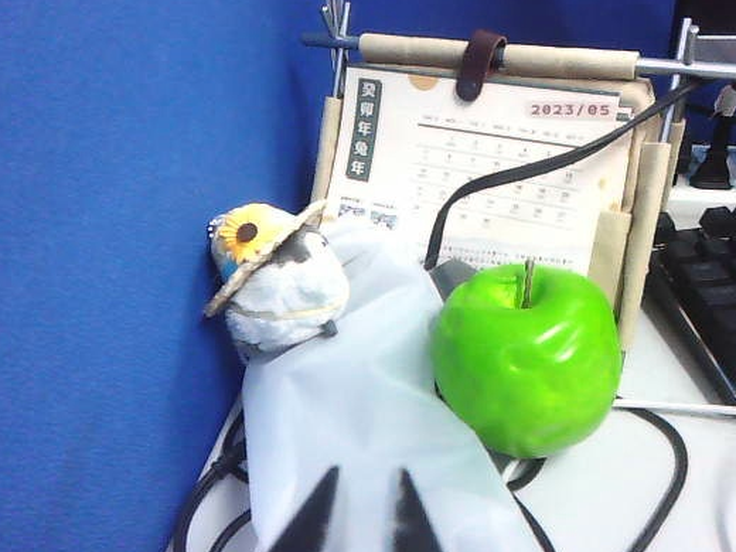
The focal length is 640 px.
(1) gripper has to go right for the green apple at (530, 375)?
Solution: Yes
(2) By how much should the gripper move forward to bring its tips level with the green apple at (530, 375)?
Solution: Looks like 121 mm.
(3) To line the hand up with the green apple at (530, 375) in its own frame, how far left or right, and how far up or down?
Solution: It's 46 mm right and 91 mm down.
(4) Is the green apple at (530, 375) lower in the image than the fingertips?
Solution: No.
